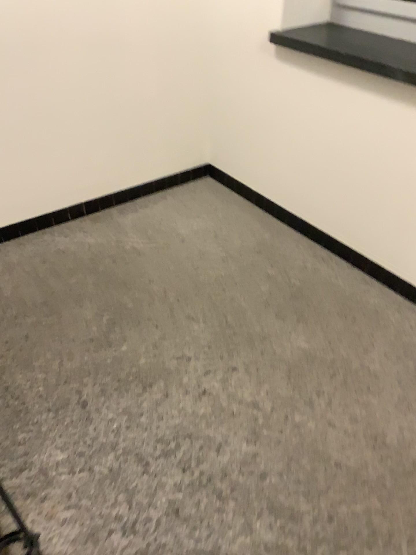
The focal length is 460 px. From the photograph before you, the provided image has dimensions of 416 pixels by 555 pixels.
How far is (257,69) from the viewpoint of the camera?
2494 millimetres

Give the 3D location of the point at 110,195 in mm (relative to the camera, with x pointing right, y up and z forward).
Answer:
(-606, 479, 2895)

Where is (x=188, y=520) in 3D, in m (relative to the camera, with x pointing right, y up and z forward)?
(-0.06, -0.78, 1.45)

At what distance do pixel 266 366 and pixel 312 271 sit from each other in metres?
0.71

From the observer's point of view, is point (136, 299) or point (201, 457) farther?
point (136, 299)

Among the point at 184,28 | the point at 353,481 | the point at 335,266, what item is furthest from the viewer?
the point at 184,28

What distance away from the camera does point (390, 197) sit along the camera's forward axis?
2098 millimetres

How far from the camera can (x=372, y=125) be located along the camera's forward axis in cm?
205

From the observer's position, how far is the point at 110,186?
2869mm

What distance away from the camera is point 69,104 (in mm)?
2441

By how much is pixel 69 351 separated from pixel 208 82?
5.99 feet

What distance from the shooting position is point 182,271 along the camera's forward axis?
7.98 feet

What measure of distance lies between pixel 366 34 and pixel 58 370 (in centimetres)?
212

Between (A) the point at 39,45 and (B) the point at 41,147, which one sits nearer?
(A) the point at 39,45

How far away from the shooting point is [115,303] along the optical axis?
2.22m

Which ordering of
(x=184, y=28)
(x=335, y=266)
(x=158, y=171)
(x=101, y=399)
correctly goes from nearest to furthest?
(x=101, y=399)
(x=335, y=266)
(x=184, y=28)
(x=158, y=171)

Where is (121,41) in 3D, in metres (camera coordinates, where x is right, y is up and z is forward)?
(-0.45, 1.22, 2.44)

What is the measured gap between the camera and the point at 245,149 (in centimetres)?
284

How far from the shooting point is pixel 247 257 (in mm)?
2521

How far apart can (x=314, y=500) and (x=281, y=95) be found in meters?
1.91

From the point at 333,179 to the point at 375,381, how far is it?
103cm

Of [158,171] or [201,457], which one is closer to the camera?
[201,457]

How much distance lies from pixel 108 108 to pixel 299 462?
6.73ft
